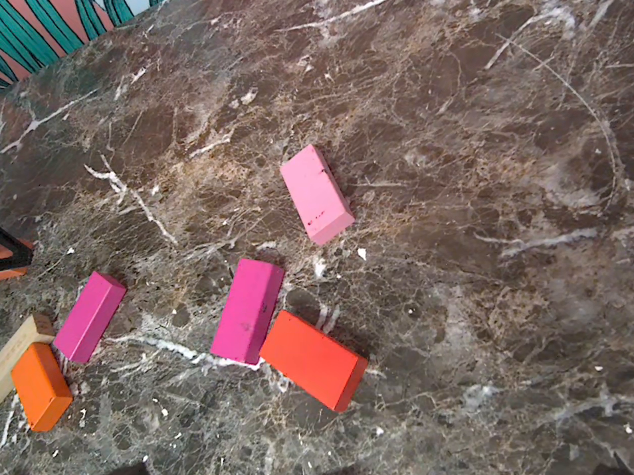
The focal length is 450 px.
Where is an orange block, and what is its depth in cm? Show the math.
Location: (323, 367)
Edges: (268, 334), (355, 388)
Span in the image = √((355 - 268)² + (388 - 334)²) = 102 px
Real span ≈ 6.2 cm
Distance = focal length × real span / span in the image = 450 × 6.2 / 102 = 27.4 cm
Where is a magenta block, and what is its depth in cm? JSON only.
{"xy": [101, 296], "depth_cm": 34.5}
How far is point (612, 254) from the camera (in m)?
0.22
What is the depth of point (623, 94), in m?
0.25
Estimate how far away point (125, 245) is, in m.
0.38
